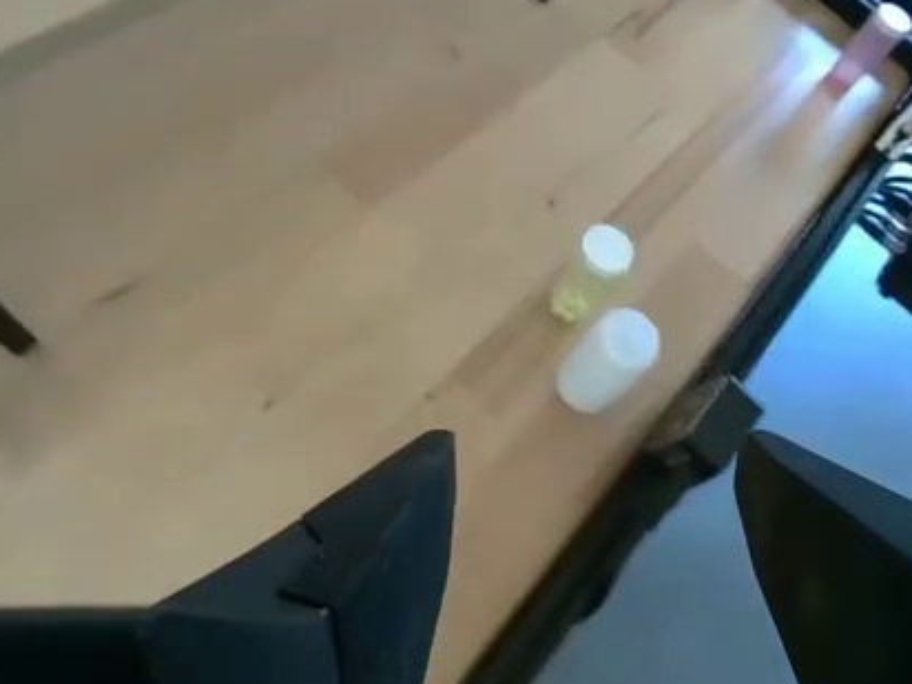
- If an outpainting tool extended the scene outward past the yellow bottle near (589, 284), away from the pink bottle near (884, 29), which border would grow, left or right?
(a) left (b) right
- a
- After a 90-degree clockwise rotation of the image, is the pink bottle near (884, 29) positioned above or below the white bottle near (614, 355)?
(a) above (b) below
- b
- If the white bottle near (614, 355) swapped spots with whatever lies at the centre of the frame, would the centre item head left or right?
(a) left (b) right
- b
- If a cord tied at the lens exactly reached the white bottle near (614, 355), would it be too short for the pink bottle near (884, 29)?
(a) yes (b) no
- a
